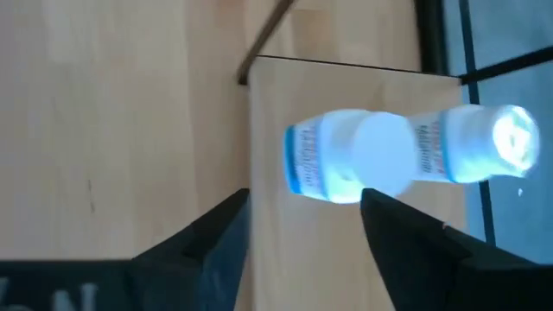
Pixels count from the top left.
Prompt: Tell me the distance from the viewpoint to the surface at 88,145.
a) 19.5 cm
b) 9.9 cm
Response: a

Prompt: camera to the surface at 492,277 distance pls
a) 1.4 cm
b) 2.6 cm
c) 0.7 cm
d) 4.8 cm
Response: d

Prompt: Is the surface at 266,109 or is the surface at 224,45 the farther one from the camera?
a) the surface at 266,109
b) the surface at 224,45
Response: b

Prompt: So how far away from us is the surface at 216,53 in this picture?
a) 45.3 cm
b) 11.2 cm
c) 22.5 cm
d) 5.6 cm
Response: c

